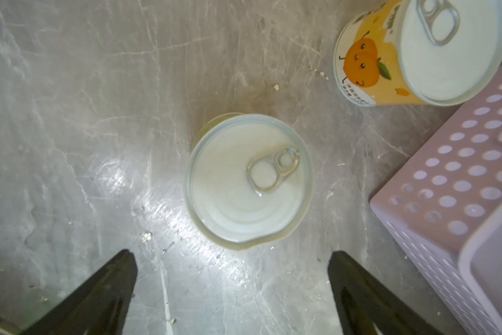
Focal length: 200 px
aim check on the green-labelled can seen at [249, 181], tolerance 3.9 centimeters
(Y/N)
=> Y.
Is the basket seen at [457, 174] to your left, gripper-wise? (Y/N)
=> N.
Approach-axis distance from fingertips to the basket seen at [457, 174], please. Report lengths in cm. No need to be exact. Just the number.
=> 6
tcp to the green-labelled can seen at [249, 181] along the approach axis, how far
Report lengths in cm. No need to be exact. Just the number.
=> 3
